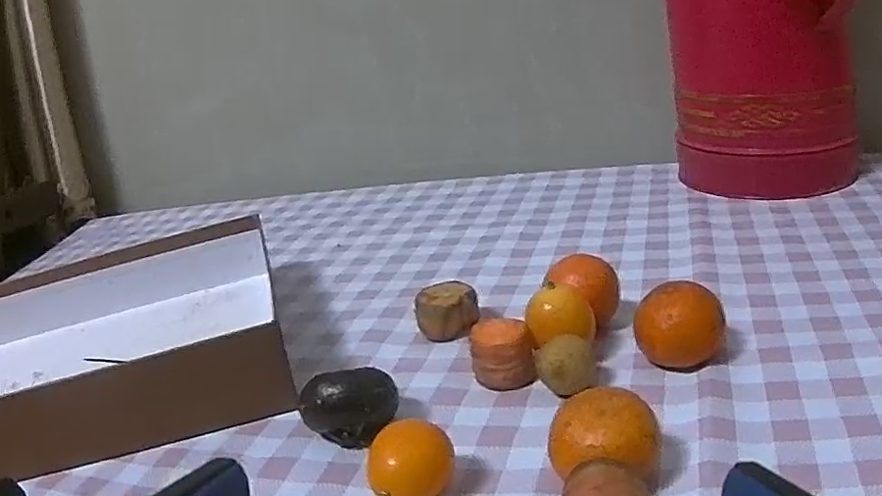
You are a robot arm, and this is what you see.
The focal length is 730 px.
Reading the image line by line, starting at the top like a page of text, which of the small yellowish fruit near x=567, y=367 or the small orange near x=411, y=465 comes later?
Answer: the small orange
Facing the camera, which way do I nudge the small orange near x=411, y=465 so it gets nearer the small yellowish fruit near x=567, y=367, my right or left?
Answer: left
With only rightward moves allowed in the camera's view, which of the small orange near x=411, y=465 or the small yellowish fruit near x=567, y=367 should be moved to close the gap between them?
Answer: the small orange
